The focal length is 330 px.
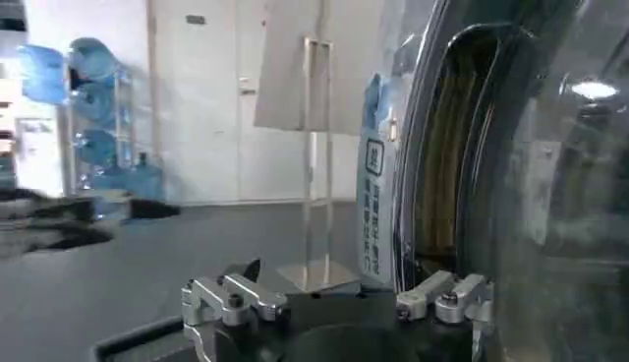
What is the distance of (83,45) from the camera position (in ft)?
4.471

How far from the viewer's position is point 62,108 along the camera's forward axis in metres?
1.373

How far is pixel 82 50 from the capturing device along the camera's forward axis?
1361 millimetres

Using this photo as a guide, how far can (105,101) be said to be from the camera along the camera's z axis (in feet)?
4.646

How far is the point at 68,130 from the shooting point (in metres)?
1.389

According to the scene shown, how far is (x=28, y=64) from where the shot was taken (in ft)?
4.325
